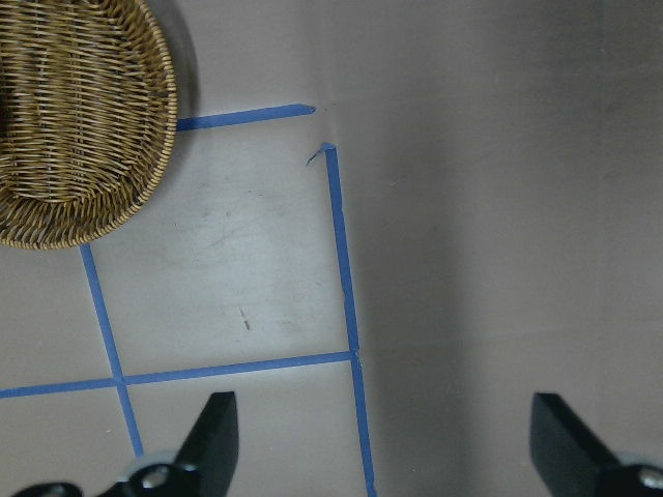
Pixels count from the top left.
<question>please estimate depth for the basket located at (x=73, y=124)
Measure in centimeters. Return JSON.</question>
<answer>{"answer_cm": 40.9}</answer>
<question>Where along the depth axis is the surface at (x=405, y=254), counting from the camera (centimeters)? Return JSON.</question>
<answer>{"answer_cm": 44.9}</answer>
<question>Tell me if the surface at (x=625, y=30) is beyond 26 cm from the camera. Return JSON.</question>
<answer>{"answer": true}</answer>
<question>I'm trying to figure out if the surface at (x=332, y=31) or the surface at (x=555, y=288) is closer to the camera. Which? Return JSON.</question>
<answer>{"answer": "surface at (x=332, y=31)"}</answer>
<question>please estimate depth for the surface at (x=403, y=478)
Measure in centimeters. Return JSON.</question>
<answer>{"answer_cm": 51.7}</answer>
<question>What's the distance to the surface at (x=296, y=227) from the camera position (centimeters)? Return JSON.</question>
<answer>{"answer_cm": 44.2}</answer>
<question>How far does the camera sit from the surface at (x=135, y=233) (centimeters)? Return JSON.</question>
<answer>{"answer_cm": 44.2}</answer>
